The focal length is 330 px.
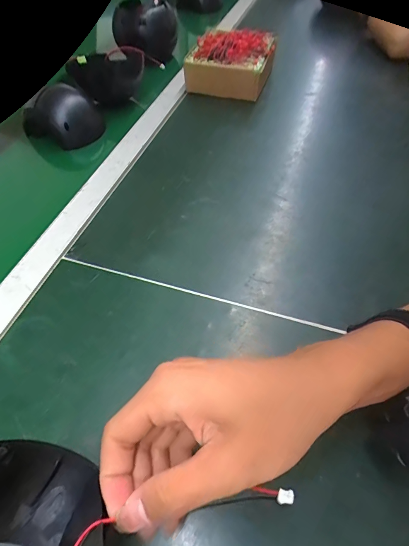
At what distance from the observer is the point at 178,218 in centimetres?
42.3

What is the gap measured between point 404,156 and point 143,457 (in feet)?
2.145

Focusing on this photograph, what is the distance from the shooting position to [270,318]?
0.329 metres

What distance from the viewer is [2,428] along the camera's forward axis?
272 millimetres

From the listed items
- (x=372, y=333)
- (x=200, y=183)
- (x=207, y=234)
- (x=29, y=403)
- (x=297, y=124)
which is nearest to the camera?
(x=372, y=333)

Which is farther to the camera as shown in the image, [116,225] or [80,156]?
[80,156]

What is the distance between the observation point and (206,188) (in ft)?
1.478

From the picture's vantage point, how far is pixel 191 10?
956 millimetres

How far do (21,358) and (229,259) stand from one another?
23.5 cm

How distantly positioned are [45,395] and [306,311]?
253mm

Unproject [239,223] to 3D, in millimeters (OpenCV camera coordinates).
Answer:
(45, -62, 418)

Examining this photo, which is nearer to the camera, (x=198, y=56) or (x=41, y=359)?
(x=41, y=359)

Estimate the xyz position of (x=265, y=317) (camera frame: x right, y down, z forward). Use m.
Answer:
(0.060, 0.045, 0.330)

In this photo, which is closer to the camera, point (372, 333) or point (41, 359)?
point (372, 333)

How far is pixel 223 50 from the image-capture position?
22.50 inches

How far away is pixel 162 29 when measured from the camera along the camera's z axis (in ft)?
2.228

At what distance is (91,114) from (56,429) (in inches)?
18.59

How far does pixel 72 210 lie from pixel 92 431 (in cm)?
27.4

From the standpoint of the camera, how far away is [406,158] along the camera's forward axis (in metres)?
0.601

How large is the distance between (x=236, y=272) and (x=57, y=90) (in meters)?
0.429

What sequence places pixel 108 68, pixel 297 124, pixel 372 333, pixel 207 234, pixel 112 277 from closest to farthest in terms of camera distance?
pixel 372 333 → pixel 112 277 → pixel 207 234 → pixel 108 68 → pixel 297 124

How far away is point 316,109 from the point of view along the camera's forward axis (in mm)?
1171

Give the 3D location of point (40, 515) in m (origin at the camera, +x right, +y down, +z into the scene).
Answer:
(-0.095, 0.141, 0.193)
